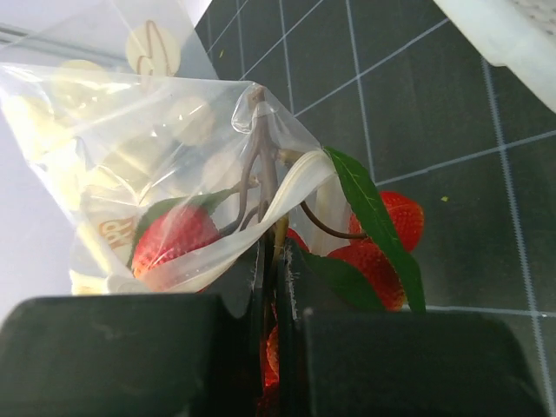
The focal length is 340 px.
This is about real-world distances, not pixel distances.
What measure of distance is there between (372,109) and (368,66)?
42mm

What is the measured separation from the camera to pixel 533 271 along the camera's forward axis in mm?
210

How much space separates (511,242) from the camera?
0.220 meters

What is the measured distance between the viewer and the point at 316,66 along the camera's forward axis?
374mm

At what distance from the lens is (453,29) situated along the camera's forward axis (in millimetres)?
251

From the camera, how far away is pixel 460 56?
24.7cm

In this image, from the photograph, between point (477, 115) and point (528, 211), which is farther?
point (477, 115)

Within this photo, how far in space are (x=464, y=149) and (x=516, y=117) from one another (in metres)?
0.037

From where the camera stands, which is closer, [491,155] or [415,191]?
[491,155]

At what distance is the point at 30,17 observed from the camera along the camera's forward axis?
0.606 meters

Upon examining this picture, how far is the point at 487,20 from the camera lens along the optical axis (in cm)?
13.5

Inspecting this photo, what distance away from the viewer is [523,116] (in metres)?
0.214

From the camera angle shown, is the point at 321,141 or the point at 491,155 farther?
the point at 321,141

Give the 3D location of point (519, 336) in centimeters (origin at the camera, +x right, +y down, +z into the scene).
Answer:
(15.5, 8.3, 21.7)

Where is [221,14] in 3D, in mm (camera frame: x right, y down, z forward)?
(-96, -325, 567)

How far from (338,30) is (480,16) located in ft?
0.773

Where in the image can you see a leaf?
(373, 216)

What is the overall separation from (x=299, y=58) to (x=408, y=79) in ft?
0.528
